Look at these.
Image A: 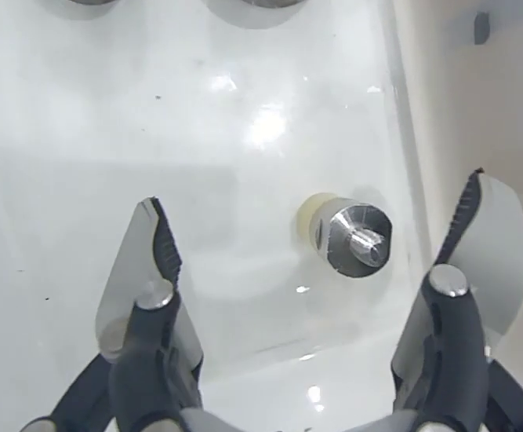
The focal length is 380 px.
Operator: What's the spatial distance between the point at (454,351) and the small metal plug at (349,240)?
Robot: Roughly 5.2 cm.
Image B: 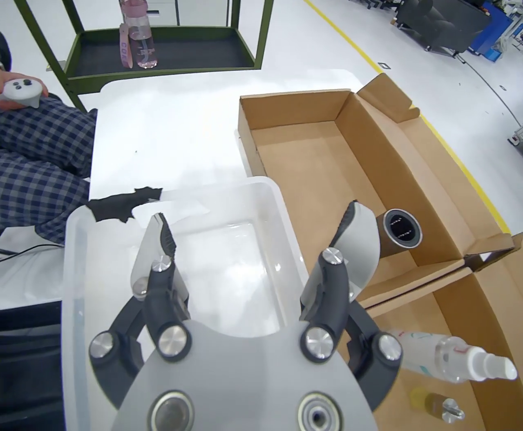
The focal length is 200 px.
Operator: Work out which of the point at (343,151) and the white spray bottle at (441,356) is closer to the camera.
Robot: That would be the white spray bottle at (441,356).
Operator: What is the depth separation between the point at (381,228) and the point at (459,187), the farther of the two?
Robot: Estimated 14.6 cm.
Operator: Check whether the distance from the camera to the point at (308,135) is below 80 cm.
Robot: yep
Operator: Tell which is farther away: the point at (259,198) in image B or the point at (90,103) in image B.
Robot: The point at (90,103) in image B sits farther back.
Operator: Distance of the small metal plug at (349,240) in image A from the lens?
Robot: Close to 11.7 cm.
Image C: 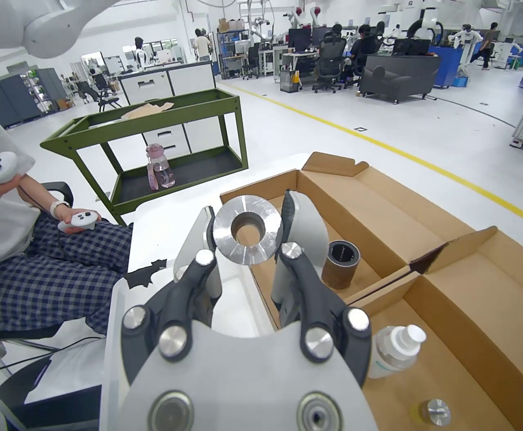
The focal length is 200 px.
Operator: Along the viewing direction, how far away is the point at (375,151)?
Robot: Its depth is about 187.5 cm.
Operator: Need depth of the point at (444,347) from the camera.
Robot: It's roughly 24.0 cm from the lens.
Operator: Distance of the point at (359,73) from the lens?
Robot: That's 376.0 cm.
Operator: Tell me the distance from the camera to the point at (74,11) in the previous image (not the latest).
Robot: About 62.1 cm.
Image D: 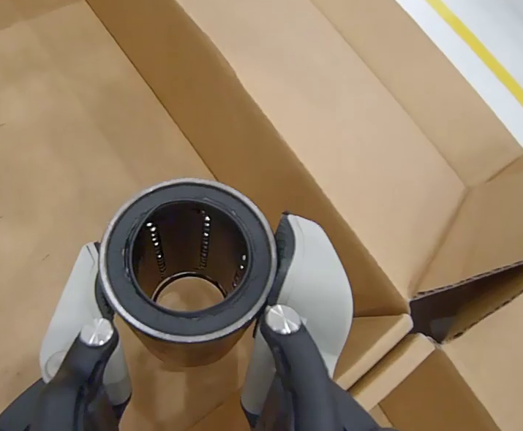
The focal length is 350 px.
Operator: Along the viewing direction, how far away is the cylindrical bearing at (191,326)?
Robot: The camera is 9.3 cm from the cylindrical bearing at (191,326).
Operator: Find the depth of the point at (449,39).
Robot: 153.6 cm, roughly.
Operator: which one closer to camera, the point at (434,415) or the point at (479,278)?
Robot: Should be the point at (479,278).
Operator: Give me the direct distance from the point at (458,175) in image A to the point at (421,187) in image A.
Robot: It comes to 2.9 cm.
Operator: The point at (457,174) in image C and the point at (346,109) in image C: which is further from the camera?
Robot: The point at (346,109) in image C, I'd say.
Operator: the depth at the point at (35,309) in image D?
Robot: About 15.9 cm.
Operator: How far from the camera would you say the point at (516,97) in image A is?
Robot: Close to 9.7 cm.
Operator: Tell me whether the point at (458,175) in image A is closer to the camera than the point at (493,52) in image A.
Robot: nope
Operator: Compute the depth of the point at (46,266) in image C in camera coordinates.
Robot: Estimated at 49.2 cm.
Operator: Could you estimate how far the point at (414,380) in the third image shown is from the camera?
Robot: Looks like 22.3 cm.
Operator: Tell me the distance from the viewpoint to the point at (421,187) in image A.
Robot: 16.3 cm or so.
